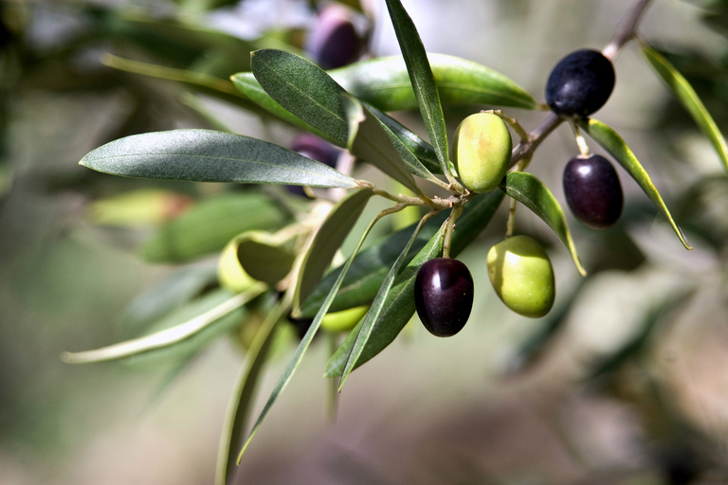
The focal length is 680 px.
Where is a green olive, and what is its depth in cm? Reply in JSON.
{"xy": [522, 276], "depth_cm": 15.8}
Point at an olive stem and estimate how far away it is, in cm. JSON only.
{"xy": [450, 229], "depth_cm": 15.2}
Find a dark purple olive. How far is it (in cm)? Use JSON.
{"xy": [444, 296], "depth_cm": 13.9}
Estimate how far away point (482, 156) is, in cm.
14.7
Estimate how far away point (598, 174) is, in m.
0.159
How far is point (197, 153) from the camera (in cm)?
14.8
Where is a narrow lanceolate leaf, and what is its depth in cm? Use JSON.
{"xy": [210, 160], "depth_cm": 14.8}
